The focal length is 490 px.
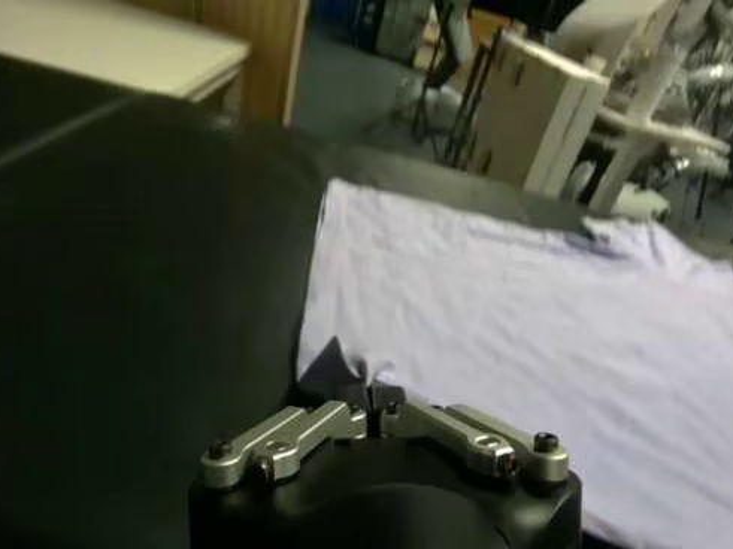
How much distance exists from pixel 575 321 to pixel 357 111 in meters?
3.562

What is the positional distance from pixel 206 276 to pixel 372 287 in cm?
12.9

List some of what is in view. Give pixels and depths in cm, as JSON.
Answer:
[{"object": "T-shirt", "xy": [542, 343], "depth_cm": 39.0}]

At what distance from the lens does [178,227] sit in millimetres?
404

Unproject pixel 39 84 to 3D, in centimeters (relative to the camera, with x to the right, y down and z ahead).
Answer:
(-40.0, -23.2, 58.0)

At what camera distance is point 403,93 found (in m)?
3.938

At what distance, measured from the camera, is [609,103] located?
1.505 meters

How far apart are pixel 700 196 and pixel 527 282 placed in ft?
12.944

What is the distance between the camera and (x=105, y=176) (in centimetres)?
43.9

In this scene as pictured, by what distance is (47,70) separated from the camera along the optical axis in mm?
622

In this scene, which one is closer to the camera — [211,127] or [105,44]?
[211,127]

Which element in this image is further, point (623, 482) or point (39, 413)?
point (623, 482)

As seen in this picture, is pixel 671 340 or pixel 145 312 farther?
pixel 671 340

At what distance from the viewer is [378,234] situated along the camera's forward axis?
0.471 meters

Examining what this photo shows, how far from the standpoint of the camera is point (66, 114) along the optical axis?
1.734 ft

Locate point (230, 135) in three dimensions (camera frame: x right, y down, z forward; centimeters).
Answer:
(-16.6, -17.0, 59.1)

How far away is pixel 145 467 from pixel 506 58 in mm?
1814

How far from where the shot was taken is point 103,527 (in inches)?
8.00
